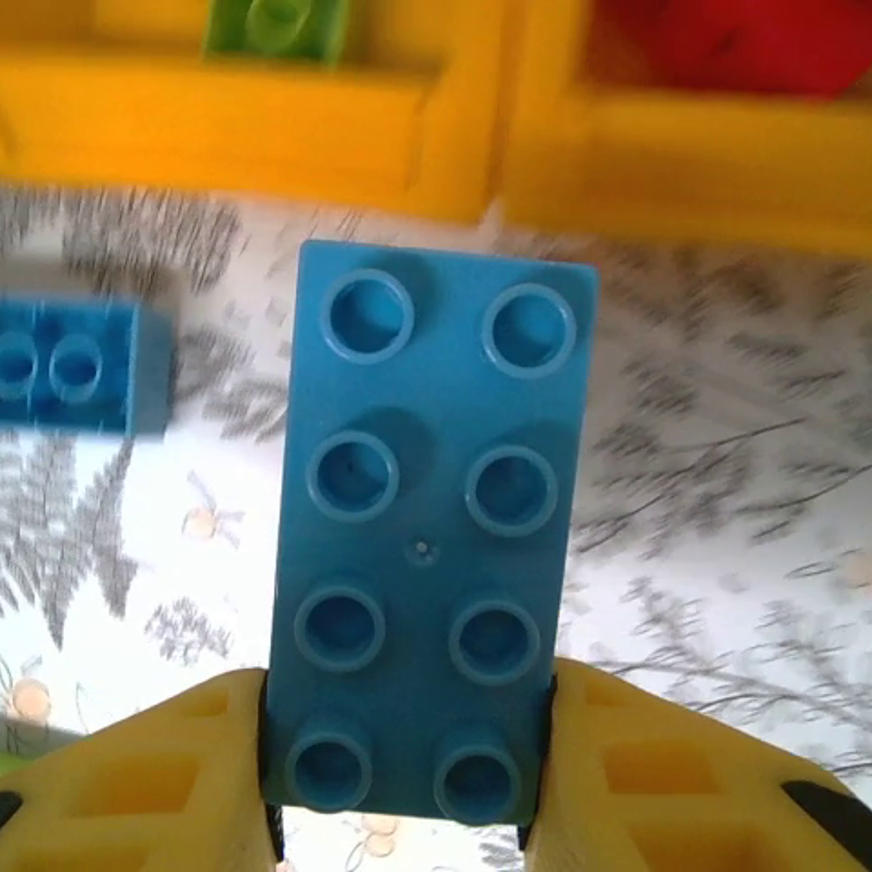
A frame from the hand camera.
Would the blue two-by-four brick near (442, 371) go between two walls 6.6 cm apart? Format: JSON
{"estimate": true}

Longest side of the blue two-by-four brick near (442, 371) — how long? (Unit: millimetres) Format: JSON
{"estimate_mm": 60}

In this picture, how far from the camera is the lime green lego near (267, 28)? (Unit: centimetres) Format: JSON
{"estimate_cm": 15.6}

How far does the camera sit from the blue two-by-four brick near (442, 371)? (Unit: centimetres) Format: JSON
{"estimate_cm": 7.1}

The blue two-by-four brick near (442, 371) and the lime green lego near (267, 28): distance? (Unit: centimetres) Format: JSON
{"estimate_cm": 12.4}

